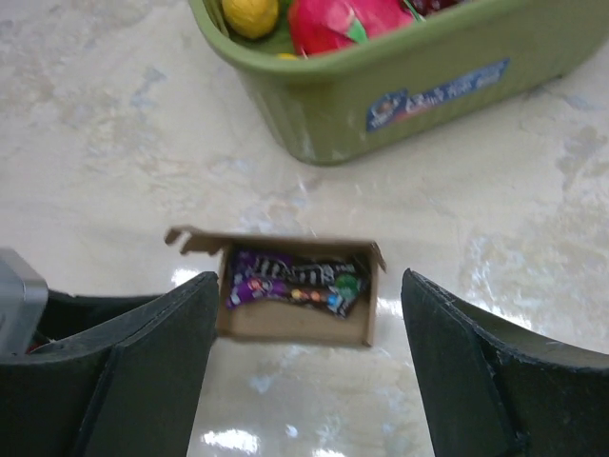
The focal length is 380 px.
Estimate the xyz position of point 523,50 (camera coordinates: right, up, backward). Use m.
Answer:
(0.159, 0.138, -0.278)

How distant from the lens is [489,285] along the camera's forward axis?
12.63 inches

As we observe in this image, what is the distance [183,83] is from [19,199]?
0.733ft

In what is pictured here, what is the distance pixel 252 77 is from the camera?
241 mm

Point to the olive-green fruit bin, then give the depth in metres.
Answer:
[381, 95], 0.262 metres

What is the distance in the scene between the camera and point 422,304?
122mm

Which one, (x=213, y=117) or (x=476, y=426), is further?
(x=213, y=117)

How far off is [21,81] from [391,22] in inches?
18.20

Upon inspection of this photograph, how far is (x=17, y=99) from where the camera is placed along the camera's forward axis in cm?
45.7

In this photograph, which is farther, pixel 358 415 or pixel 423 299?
pixel 358 415

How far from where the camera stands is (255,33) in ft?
1.25

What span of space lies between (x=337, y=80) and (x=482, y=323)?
0.598ft

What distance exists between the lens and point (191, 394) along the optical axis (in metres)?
0.12

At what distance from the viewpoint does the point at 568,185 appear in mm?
339

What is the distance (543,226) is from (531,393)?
320 millimetres

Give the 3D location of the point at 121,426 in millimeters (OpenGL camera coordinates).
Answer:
(-38, -38, -74)

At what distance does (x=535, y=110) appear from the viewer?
0.36m

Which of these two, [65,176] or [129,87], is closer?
[65,176]
